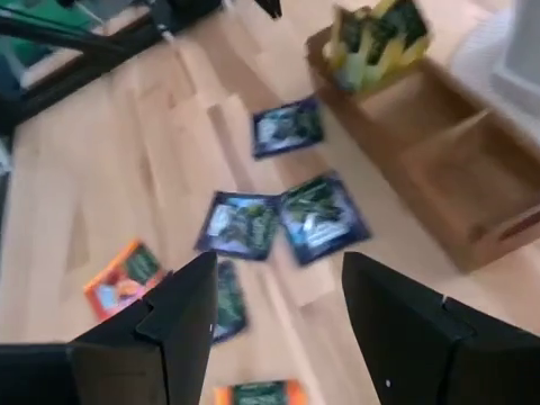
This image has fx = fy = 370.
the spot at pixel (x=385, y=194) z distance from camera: 31.2 cm
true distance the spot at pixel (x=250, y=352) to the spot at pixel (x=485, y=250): 17.9 cm
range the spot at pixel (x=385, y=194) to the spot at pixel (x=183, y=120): 26.8 cm
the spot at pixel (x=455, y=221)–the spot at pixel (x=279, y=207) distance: 14.9 cm
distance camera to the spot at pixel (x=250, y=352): 27.8 cm
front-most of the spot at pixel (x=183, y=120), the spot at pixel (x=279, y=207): The spot at pixel (x=279, y=207)
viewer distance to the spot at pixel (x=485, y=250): 23.3 cm
